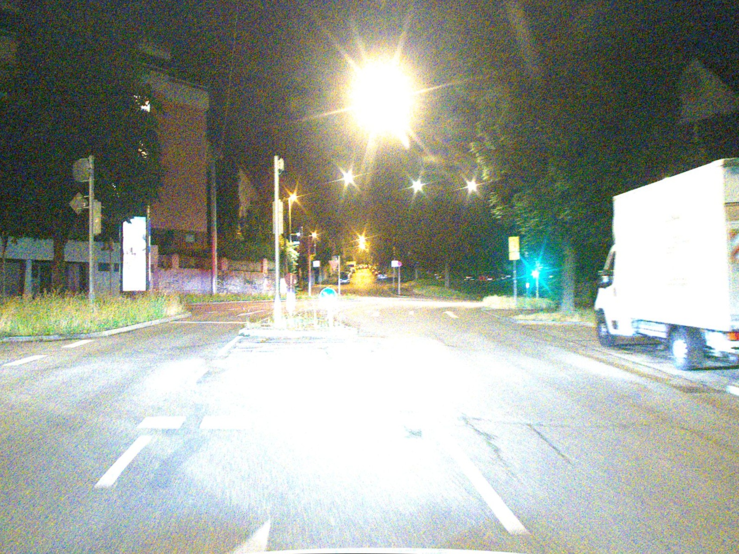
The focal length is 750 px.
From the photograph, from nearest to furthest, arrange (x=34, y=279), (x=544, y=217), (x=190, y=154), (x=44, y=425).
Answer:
1. (x=44, y=425)
2. (x=544, y=217)
3. (x=34, y=279)
4. (x=190, y=154)

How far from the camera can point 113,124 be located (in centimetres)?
2827

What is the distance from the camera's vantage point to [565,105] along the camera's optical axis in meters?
20.9

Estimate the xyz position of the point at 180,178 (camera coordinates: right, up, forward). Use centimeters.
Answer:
(-1284, 635, 5041)

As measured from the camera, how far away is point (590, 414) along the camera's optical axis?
8.44 meters

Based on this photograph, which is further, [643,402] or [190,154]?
[190,154]

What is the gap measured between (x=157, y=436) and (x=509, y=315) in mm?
20241

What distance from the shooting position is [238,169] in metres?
64.5

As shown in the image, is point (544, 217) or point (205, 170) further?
point (205, 170)

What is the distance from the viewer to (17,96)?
92.7ft

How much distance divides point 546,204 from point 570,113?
3824mm

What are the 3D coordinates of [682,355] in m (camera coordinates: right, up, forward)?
(5.14, -1.23, 12.40)

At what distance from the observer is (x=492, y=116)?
26.0 meters

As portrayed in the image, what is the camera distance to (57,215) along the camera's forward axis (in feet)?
94.6

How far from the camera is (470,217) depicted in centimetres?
7228

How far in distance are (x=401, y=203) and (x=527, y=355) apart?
62.8 metres

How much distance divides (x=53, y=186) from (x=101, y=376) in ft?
59.3

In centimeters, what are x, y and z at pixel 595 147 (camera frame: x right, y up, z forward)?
(643, 353, 2141)

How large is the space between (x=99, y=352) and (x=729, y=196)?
36.9 ft

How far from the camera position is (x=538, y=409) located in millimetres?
8712

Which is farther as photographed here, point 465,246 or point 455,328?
point 465,246

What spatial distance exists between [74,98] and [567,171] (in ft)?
62.4

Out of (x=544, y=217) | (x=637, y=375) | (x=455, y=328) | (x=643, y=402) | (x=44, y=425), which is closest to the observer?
(x=44, y=425)
